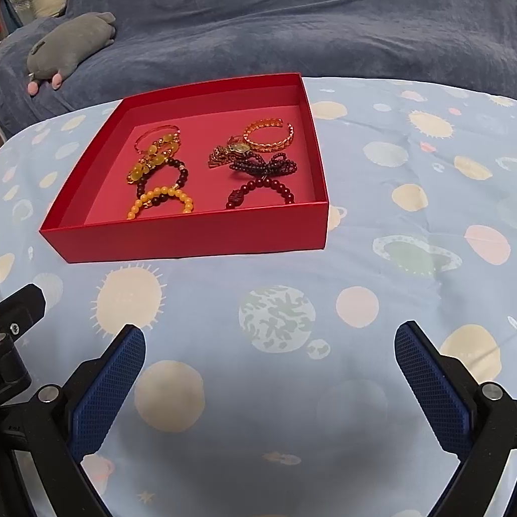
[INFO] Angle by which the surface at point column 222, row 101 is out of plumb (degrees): 5°
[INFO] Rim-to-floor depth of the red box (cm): 4.7 centimetres
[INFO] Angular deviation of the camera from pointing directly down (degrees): 36°
